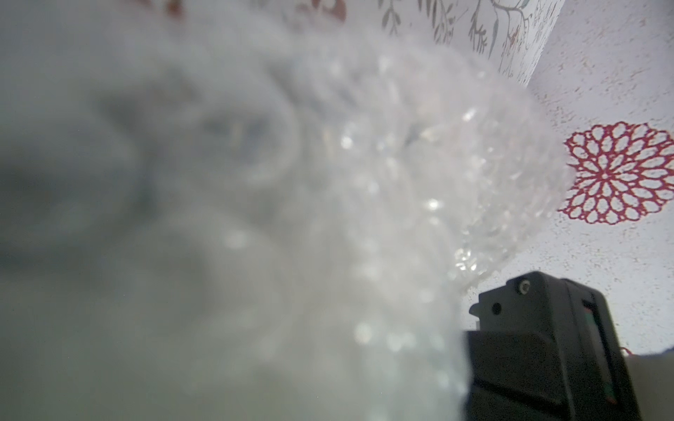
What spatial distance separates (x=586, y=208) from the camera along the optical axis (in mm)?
483

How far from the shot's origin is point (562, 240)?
0.508m

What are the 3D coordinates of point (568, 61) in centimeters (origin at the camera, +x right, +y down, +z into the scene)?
(45.5, -25.6, 44.2)

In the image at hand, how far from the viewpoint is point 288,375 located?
65mm

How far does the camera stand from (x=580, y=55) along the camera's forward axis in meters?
0.432

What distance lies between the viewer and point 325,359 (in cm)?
7.2

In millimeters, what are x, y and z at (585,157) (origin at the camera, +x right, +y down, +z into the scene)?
(516, -94, 467)

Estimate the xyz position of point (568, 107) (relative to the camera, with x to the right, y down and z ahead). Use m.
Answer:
(0.475, -0.184, 0.460)

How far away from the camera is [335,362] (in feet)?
0.240

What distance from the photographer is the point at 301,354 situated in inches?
2.71

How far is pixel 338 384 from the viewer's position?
0.218 ft

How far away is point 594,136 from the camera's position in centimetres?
45.4
